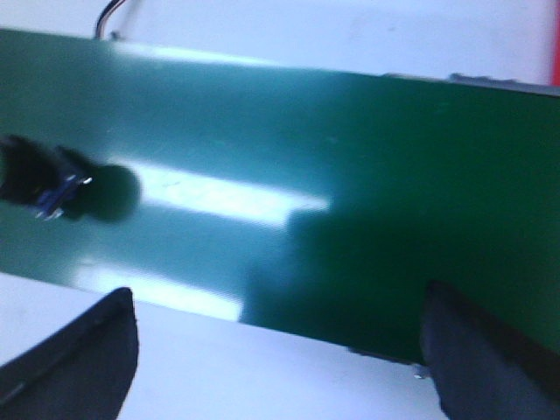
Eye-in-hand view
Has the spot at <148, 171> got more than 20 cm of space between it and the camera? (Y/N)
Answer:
Y
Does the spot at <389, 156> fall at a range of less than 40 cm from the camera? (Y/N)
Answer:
Y
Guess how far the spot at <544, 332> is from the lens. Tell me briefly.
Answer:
22.0 cm or so.
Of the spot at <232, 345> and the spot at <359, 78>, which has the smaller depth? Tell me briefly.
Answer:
The spot at <359, 78>.
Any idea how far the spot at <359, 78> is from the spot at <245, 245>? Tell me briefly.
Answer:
Roughly 11.1 cm in a straight line.
